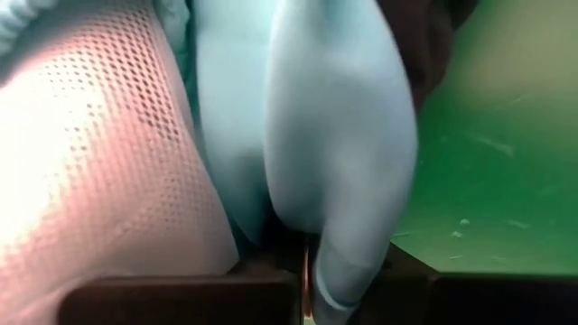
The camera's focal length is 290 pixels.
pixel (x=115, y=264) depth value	6.3 cm
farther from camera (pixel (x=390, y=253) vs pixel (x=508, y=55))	pixel (x=508, y=55)
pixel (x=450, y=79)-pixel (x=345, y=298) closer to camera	pixel (x=345, y=298)
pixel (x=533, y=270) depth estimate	11.0 cm
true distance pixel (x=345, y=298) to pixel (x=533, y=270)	9.0 cm
